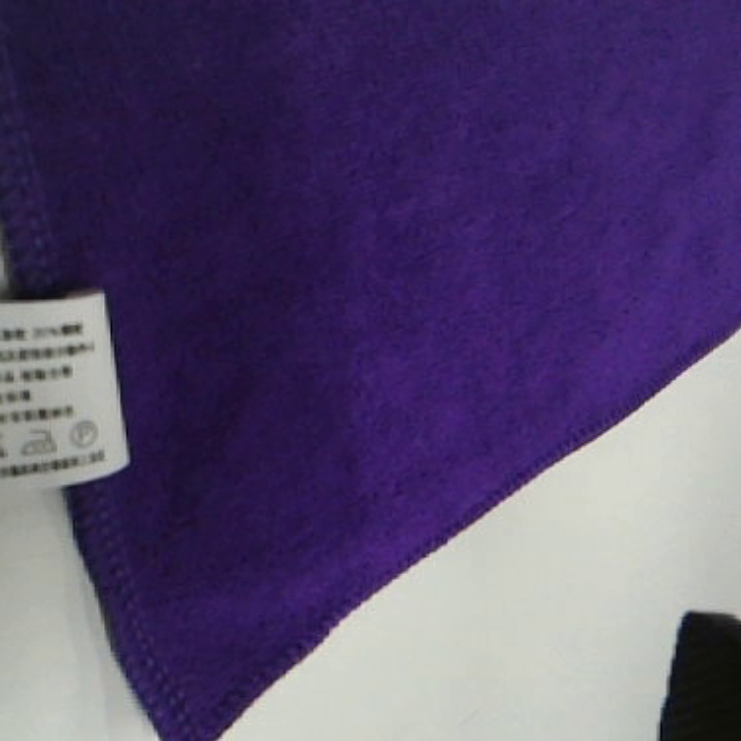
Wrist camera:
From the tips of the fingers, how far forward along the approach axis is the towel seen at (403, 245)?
7.3 cm
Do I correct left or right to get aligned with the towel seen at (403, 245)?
right
